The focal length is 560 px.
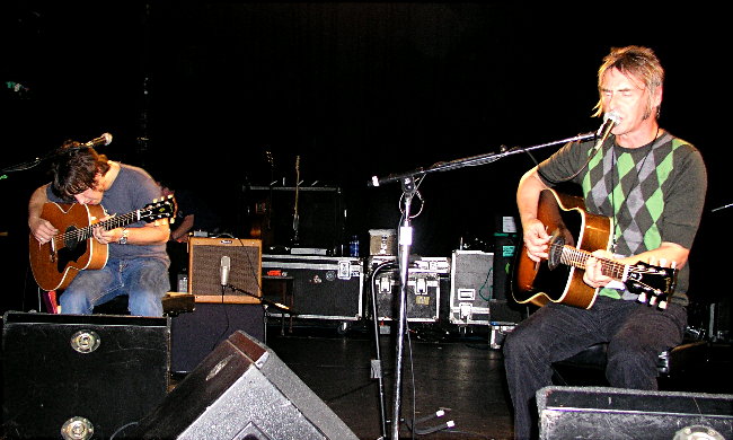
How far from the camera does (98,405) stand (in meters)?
2.56

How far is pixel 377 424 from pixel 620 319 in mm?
1742

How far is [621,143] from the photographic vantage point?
9.48 feet

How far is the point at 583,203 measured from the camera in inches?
122

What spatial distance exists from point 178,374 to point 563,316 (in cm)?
381

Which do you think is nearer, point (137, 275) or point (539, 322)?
point (539, 322)

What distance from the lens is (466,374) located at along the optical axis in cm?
550

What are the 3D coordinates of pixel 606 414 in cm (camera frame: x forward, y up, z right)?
(139, -49, 60)

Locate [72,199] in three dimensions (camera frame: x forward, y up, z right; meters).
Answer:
(4.29, 0.16, -2.26)

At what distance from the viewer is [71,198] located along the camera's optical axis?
4246 millimetres

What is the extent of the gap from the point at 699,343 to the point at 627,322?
433mm

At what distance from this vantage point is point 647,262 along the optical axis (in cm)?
246

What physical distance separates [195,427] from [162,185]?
21.7 feet

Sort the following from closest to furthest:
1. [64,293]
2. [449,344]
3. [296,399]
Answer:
1. [296,399]
2. [64,293]
3. [449,344]

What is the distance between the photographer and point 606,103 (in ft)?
9.13

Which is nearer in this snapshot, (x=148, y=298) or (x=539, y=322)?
(x=539, y=322)

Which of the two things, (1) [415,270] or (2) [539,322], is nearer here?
(2) [539,322]

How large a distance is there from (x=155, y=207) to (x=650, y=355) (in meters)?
3.28

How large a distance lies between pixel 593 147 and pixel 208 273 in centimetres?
414

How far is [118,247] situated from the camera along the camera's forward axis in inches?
165

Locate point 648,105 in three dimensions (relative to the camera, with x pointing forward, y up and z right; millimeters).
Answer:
(2697, 554, 1368)

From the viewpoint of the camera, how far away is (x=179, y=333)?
5.32 m

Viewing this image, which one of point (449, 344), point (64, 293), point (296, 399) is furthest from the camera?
point (449, 344)
